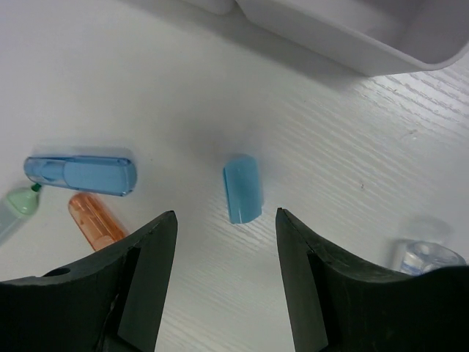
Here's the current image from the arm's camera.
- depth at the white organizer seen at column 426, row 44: 12.6cm
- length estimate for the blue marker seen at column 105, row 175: 8.5cm
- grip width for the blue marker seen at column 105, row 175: 2.5cm
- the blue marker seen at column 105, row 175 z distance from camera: 19.9cm
